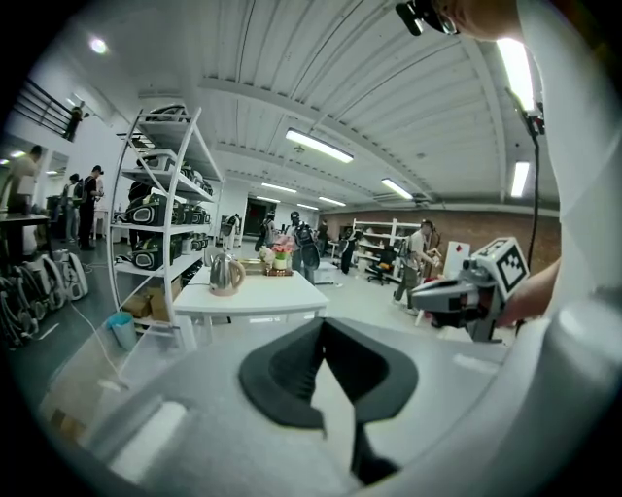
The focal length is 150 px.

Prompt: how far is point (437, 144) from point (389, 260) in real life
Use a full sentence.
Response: The actual distance between point (389, 260) and point (437, 144) is close to 3.24 metres.

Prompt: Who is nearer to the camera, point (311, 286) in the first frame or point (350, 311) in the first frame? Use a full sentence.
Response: When point (311, 286) in the first frame and point (350, 311) in the first frame are compared by distance to the camera, the closer is point (311, 286) in the first frame.

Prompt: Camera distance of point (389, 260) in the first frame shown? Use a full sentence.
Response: The depth of point (389, 260) in the first frame shown is 4.15 metres.

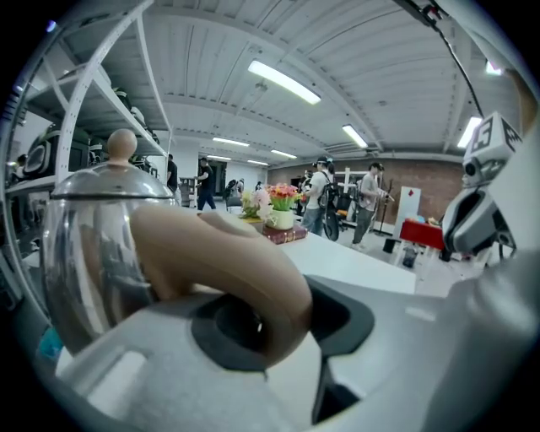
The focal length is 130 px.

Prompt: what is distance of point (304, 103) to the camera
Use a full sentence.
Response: Relative to the camera, point (304, 103) sits at a depth of 2.14 metres.

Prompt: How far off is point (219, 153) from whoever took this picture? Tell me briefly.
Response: Point (219, 153) has a depth from the camera of 4.61 metres.

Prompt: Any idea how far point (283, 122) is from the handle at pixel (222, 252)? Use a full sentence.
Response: The real-world distance between point (283, 122) and the handle at pixel (222, 252) is approximately 3.92 metres.

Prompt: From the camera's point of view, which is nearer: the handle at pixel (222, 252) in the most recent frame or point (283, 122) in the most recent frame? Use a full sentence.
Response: Weighing the handle at pixel (222, 252) in the most recent frame against point (283, 122) in the most recent frame for camera distance, the nearer is the handle at pixel (222, 252) in the most recent frame.

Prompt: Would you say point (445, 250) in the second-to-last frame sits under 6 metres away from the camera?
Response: Yes

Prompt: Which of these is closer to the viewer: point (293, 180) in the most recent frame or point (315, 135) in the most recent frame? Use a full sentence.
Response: In the comparison between point (293, 180) in the most recent frame and point (315, 135) in the most recent frame, the closer to the camera is point (315, 135) in the most recent frame.

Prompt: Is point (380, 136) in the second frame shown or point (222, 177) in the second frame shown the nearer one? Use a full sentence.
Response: Of point (222, 177) in the second frame shown and point (380, 136) in the second frame shown, the one nearer the lens is point (380, 136) in the second frame shown.

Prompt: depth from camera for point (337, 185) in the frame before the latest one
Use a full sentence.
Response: The distance from the camera to point (337, 185) in the frame before the latest one is 4.29 metres.

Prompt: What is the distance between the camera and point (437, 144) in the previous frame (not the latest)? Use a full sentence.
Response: From where the picture was taken, point (437, 144) in the previous frame (not the latest) is about 1.68 metres away.

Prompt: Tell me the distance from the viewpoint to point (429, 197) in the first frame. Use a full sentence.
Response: The picture puts point (429, 197) in the first frame at a depth of 3.36 metres.

